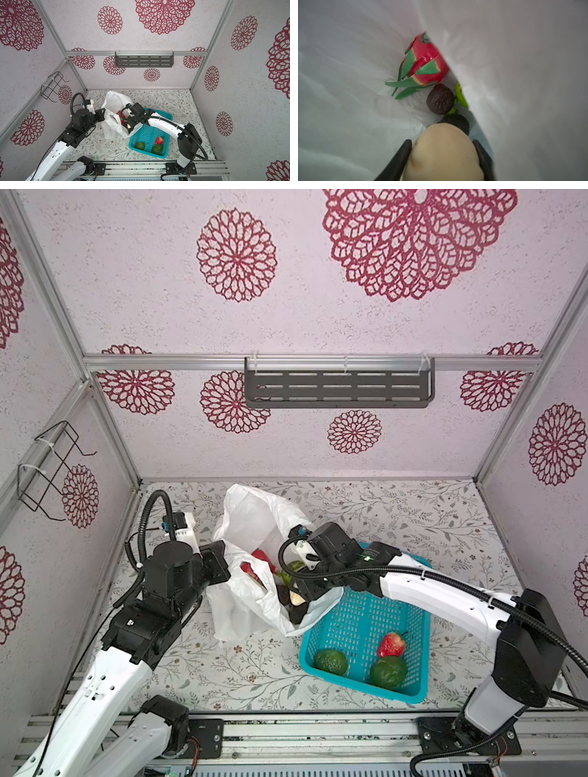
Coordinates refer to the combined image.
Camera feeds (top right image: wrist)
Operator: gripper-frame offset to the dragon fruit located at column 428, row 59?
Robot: Left 2.0 centimeters, up 5.1 centimeters and forward 10.9 centimeters.
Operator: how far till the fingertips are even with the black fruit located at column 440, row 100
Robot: 10.1 centimeters.
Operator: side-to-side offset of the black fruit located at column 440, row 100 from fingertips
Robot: Left 0.1 centimeters.
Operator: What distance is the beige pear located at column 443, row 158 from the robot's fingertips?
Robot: 2.5 centimeters.
